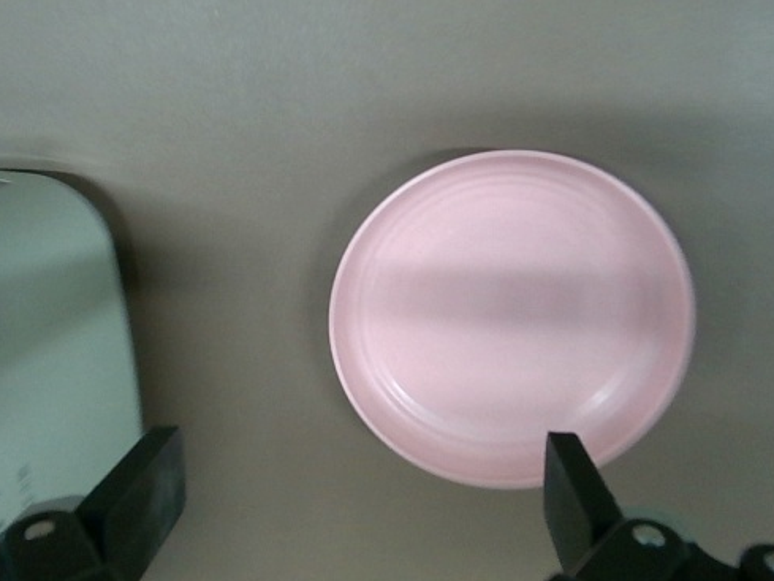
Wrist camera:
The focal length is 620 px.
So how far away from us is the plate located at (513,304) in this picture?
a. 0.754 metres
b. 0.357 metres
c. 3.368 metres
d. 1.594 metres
b

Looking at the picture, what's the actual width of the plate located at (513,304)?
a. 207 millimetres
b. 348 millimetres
a

